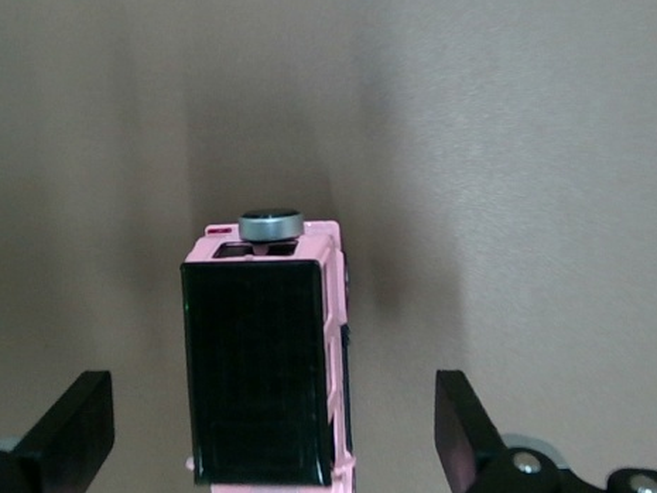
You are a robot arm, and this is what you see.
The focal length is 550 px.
Prompt: To get the tool pointing straight at the round grey knob located at (266, 225), which way do I go and by how much? (in mm)
Response: Left: 3 mm, up: 46 mm

Prompt: To get the tool pointing straight at the light pink jeep toy located at (263, 277), which way do I go and by how much? (in mm)
Response: Left: 3 mm, up: 34 mm

Prompt: Distance the end effector must still advance to draw even with the round grey knob located at (266, 225)? (in mm)
Response: 11 mm

